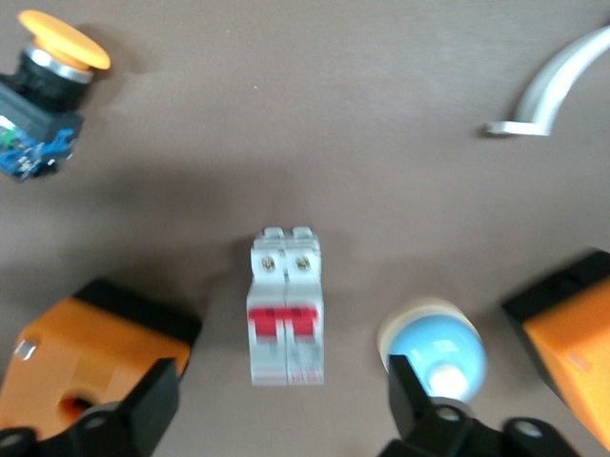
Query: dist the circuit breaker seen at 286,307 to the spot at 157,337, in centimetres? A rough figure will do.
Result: 9
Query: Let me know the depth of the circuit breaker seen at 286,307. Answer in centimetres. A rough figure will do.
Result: 17
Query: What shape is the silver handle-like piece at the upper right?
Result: A curved arc
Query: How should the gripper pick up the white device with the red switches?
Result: Grip its sides gently, avoiding the switches
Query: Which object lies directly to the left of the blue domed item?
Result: The circuit breaker
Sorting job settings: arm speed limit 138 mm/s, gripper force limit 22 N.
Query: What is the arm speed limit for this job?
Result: 138 mm/s
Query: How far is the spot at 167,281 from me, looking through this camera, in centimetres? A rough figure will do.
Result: 24
